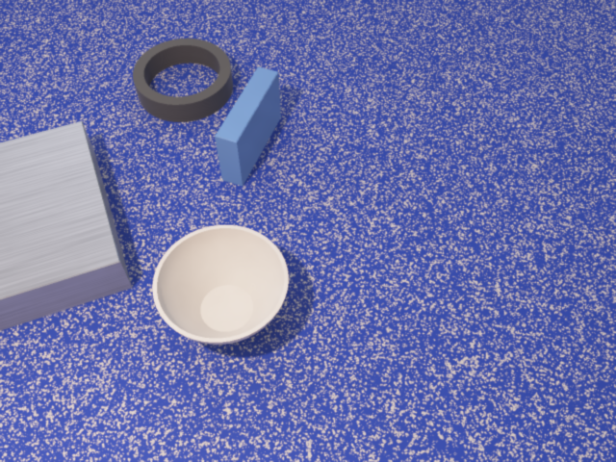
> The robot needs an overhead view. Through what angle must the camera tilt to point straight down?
approximately 35 deg
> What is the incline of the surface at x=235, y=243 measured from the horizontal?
approximately 63 deg
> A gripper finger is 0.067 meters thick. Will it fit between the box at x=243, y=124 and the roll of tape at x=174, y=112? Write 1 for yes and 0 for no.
0
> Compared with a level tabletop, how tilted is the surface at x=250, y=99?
approximately 0 deg
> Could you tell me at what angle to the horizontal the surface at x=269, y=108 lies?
approximately 90 deg
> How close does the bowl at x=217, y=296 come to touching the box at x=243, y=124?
approximately 0.077 meters
